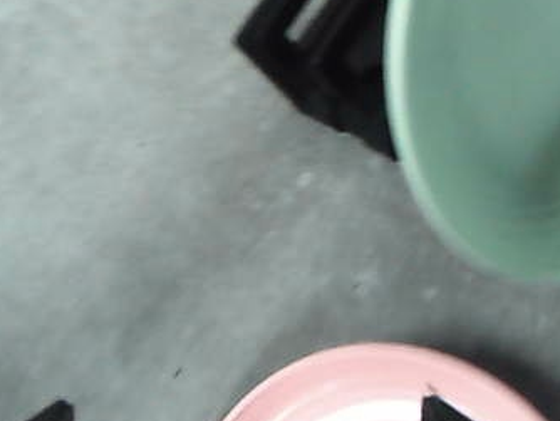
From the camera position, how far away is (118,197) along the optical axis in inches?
21.07

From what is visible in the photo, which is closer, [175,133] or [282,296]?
[282,296]

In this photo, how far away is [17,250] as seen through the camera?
56.9 centimetres

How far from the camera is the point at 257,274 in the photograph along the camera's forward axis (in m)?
0.444

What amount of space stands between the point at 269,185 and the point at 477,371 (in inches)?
7.38

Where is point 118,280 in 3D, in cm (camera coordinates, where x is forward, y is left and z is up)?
(50.2, 10.9, -4.7)

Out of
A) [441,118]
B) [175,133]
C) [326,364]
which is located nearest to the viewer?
[441,118]

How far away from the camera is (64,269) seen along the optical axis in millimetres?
534

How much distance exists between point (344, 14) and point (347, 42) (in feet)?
0.052

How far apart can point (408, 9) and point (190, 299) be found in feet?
0.903

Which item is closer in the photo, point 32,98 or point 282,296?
point 282,296

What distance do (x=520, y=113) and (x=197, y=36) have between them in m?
0.323

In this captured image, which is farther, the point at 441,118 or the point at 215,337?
the point at 215,337

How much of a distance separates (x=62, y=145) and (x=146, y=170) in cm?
10.2

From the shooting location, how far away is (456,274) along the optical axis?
381 millimetres

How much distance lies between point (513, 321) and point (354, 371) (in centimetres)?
7.8

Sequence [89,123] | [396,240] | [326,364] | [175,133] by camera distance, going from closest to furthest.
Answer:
[326,364] < [396,240] < [175,133] < [89,123]

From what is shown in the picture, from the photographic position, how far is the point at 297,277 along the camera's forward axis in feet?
1.408

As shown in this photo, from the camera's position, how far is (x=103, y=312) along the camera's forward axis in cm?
49.6

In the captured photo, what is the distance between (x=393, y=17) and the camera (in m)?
0.233

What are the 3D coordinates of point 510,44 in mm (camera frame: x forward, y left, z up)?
(277, -82, 59)

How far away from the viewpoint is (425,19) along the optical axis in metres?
0.242

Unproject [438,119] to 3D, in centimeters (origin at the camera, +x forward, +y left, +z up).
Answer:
(25.6, -5.3, 3.0)
